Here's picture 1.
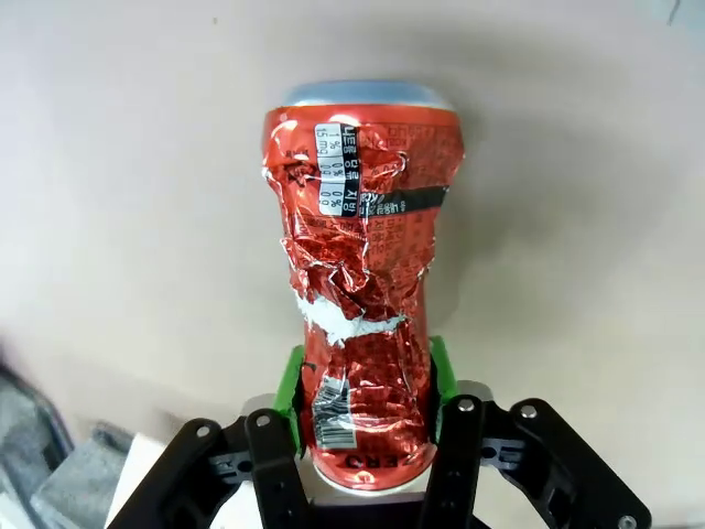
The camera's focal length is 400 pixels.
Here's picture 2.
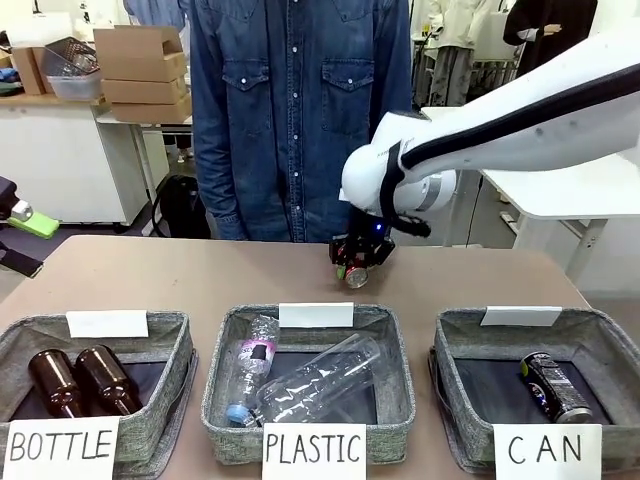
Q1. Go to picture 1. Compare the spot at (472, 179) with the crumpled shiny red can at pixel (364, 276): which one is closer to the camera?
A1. crumpled shiny red can at pixel (364, 276)

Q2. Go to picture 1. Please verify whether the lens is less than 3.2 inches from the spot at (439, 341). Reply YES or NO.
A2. NO

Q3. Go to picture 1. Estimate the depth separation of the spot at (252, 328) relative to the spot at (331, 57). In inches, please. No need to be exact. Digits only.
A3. 2

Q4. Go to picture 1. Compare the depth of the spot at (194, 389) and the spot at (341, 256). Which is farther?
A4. spot at (194, 389)

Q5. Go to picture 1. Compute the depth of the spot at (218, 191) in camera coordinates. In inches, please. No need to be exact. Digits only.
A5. 6

